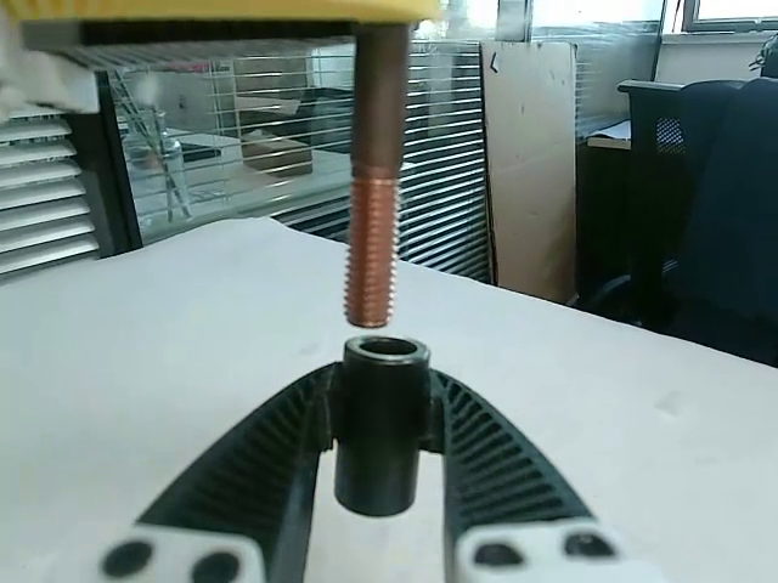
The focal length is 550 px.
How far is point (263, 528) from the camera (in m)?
0.080
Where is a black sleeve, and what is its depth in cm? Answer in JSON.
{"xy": [379, 428], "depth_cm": 12.5}
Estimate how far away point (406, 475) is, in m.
0.129
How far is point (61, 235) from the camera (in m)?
0.726
